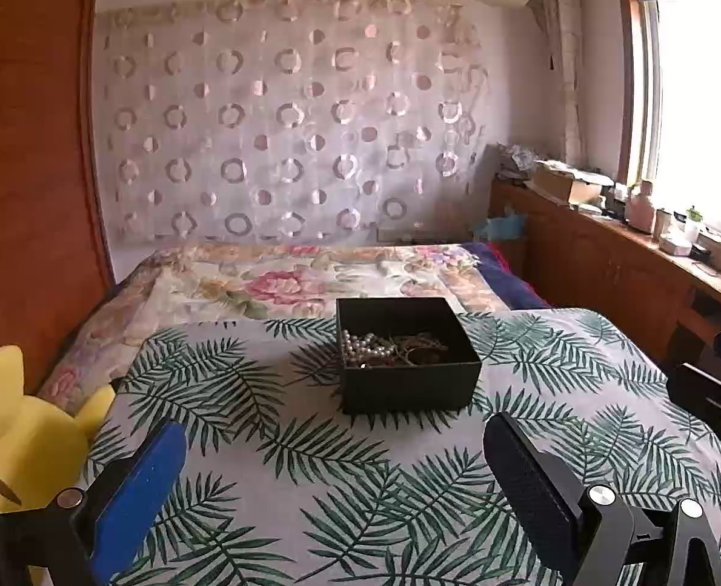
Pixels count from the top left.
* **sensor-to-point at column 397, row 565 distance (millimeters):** 202
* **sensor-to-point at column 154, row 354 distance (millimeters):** 393
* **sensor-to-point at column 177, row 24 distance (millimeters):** 1501
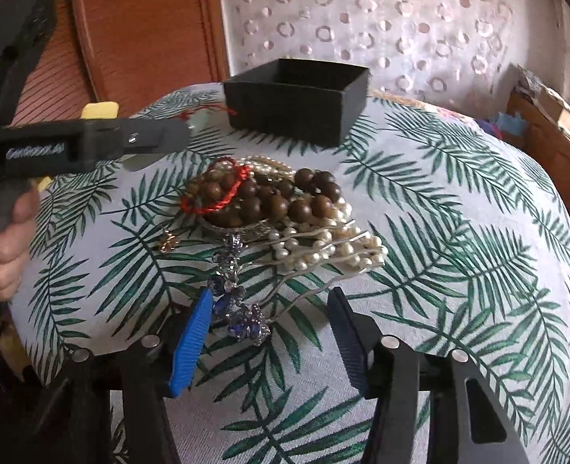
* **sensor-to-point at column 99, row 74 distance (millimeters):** 561
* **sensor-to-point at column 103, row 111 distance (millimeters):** 455
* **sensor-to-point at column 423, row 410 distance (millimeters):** 84
